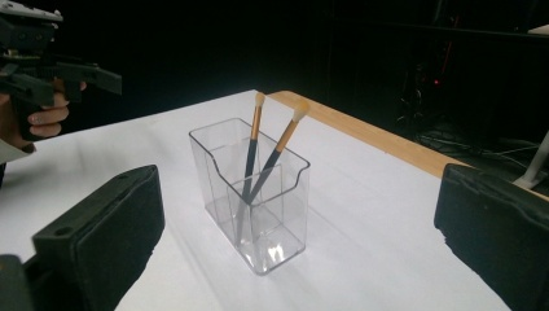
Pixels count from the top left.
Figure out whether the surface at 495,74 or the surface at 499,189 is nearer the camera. The surface at 499,189.
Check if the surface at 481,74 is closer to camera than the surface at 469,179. Nope.
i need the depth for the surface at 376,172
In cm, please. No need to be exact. 40 cm.
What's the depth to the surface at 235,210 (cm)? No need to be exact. 24 cm.
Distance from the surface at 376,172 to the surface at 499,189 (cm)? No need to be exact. 34 cm.
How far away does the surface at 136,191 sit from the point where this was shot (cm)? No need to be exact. 7 cm.
